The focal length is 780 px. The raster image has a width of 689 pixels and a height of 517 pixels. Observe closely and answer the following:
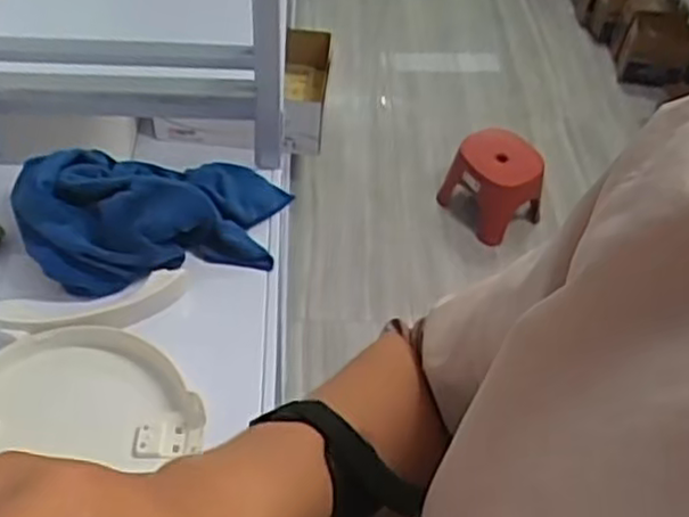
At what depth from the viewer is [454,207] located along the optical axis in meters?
2.207

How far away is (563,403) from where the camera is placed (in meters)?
0.298

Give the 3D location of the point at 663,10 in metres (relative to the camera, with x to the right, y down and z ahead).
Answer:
(1.086, -0.843, 2.649)

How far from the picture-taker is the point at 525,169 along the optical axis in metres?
2.113

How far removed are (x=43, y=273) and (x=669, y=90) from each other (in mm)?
2419

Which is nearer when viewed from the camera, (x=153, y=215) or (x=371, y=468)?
(x=371, y=468)

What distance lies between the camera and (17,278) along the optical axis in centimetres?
77.6

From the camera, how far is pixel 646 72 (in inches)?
104.91

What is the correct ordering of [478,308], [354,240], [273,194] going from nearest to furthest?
[478,308] < [273,194] < [354,240]

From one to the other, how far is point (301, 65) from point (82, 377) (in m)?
1.755

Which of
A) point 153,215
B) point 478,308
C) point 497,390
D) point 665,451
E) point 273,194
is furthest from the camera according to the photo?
point 273,194

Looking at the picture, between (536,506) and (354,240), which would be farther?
(354,240)

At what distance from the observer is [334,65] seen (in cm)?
236.6

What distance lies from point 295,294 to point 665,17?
161.8 cm

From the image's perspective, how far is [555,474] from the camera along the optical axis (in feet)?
0.938

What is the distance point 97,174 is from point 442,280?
149.0 centimetres

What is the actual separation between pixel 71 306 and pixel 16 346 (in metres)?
0.073

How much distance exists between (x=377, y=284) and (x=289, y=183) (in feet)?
1.268

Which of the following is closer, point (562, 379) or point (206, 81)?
point (562, 379)

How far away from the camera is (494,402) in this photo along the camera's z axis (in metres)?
0.319

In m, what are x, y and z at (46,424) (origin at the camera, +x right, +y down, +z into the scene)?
(-0.260, 0.145, 0.684)

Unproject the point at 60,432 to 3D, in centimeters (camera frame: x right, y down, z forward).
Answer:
(-24.7, 15.1, 68.3)

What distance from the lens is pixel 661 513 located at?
248 mm
